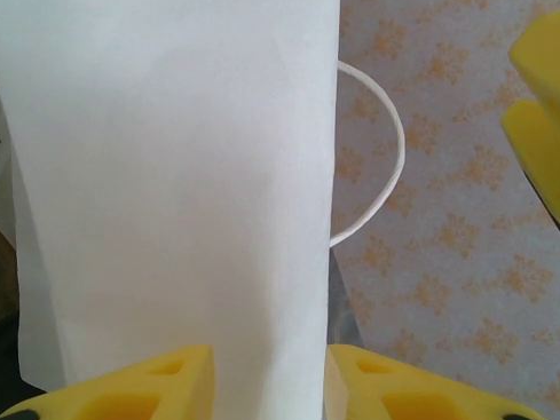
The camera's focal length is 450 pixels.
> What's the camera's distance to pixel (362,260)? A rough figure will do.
Estimated at 70 centimeters.
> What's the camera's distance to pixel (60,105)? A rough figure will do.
Estimated at 10 centimeters.
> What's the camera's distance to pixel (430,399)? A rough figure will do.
Estimated at 7 centimeters.
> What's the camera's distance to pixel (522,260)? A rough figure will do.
Estimated at 55 centimeters.
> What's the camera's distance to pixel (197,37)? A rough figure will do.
Estimated at 10 centimeters.
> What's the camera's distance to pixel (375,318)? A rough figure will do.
Estimated at 69 centimeters.
